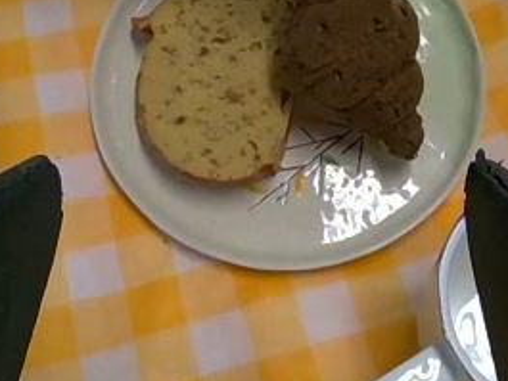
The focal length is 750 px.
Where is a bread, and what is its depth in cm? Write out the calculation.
Position in the image: (209, 100)
Edges: (137, 86), (275, 81)
Apparent span = sqrt((275 - 137)^2 + (86 - 81)^2) = 138 px
Real span ≈ 6.9 cm
Distance from the camera = focal length * real span / apparent span = 750 * 6.9 / 138 = 37.5 cm
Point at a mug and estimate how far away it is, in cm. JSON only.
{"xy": [453, 364], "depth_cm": 24.8}
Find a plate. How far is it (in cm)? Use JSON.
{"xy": [338, 201], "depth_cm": 37.4}
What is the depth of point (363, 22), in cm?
35.3
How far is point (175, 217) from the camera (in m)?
0.370
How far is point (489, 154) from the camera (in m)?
0.386
